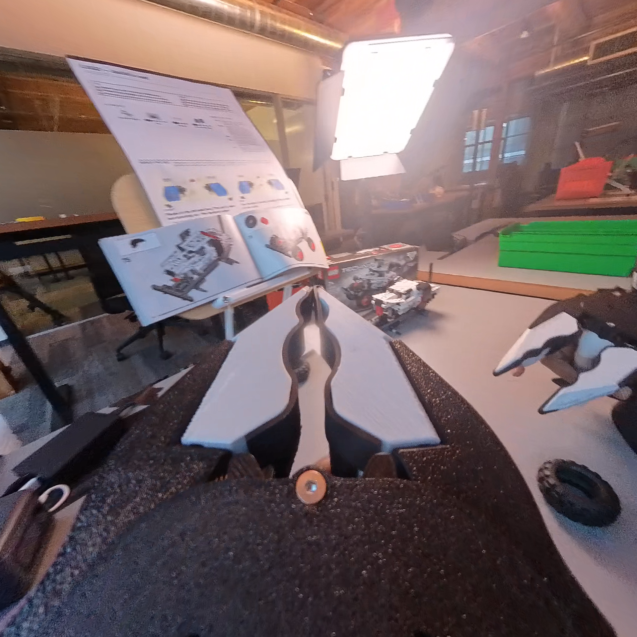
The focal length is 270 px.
How far away does the white lego vehicle near [403, 300] sit from the point where this was shot?
=> Approx. 57.6 centimeters.
Is the instruction booklet near [206, 262] in front of the tabletop near [482, 327], as seen from the camera? (yes/no)
=> Yes.
Which lies at the greater depth: the spot at pixel [384, 234] or the spot at pixel [629, 301]?
=> The spot at pixel [384, 234].
How far is it from the white lego vehicle near [403, 300] over to the instruction booklet near [206, 262]?
=> Approx. 39.4 centimeters.
How far does the camera sit from the spot at pixel [58, 209]?
=> Approx. 272.6 centimeters.
Which is more close to camera, the spot at pixel [126, 368] or the spot at pixel [189, 292]?
=> The spot at pixel [189, 292].
